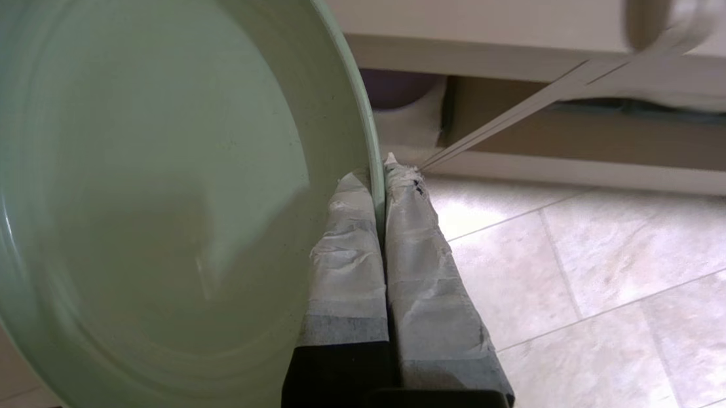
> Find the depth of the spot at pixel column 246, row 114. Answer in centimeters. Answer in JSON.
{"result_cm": 15}
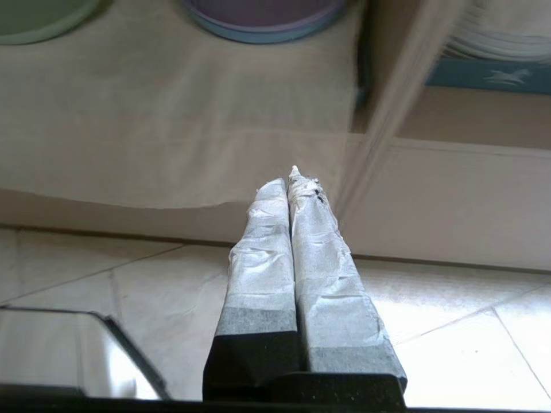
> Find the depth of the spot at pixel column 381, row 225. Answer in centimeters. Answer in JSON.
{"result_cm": 63}
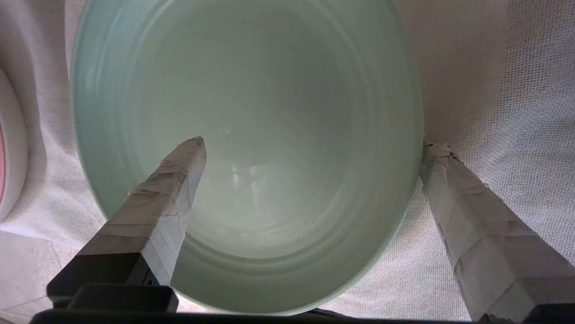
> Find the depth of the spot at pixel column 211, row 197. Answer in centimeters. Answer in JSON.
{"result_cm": 17}
